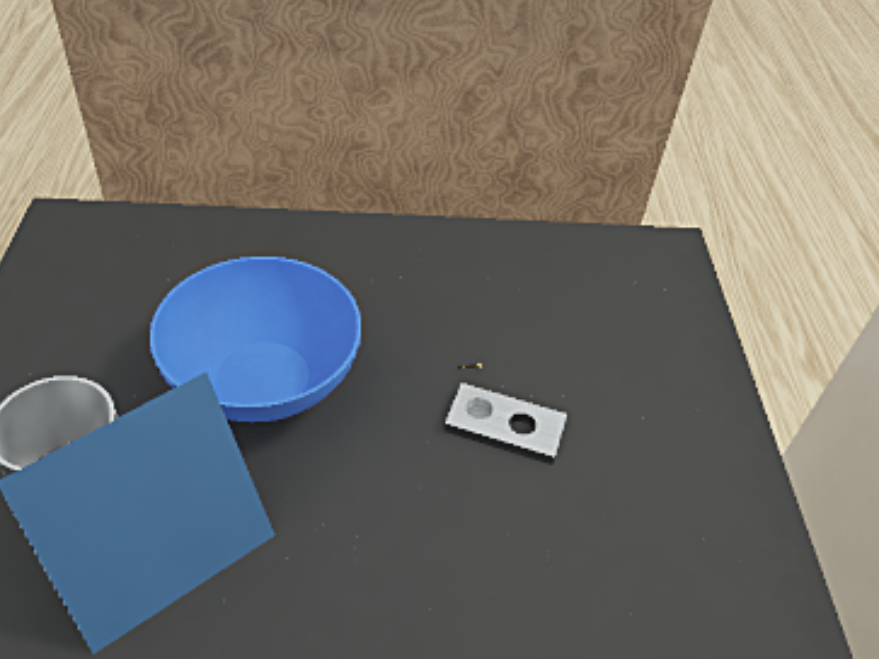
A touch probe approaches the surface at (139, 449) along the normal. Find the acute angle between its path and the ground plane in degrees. 29 deg.
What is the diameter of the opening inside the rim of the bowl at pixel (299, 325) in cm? 17.4 cm.
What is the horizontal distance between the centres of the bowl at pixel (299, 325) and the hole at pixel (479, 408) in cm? 20.0 cm.
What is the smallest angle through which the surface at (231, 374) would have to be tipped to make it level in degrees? 1 deg.
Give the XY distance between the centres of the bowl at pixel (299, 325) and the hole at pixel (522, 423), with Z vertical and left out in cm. 24.0 cm.
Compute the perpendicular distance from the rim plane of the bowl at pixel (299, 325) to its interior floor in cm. 6.7 cm.
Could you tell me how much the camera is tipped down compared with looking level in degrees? 46 deg.
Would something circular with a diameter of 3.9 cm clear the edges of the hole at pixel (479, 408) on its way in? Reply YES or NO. NO.
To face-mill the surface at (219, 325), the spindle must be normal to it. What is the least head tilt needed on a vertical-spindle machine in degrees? 46 deg.
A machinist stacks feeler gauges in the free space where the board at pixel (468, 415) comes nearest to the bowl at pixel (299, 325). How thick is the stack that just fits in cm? 9.7 cm.
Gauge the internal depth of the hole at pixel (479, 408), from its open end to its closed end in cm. 1.2 cm.
